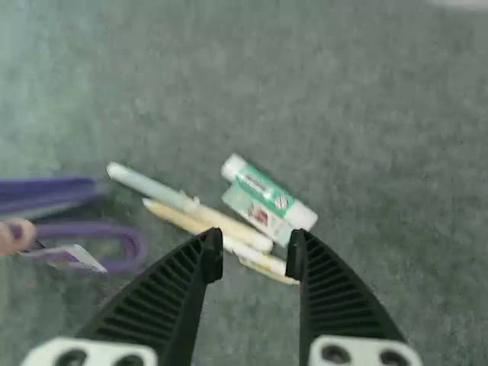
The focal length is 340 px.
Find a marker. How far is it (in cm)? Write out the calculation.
Location: (146, 186)
Edges: (107, 165), (272, 246)
Size in pixels = sqrt((272 - 107)**2 + (246 - 165)**2) = 184 px
Actual size ~ 14.3 cm
Depth = focal length * actual size / size in pixels = 340 * 14.3 / 184 = 26.4 cm
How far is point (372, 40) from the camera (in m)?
0.330
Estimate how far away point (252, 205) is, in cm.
25.8
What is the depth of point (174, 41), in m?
0.320
